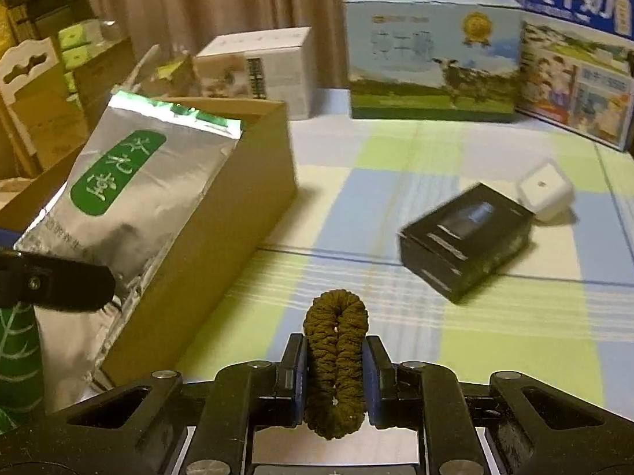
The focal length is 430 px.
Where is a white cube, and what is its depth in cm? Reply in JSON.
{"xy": [547, 190], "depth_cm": 45.3}
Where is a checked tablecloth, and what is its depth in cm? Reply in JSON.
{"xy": [480, 334], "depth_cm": 36.3}
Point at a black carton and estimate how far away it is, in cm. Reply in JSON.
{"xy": [468, 242], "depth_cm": 39.2}
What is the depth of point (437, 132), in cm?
65.3
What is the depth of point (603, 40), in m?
0.506
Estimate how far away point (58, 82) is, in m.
1.245
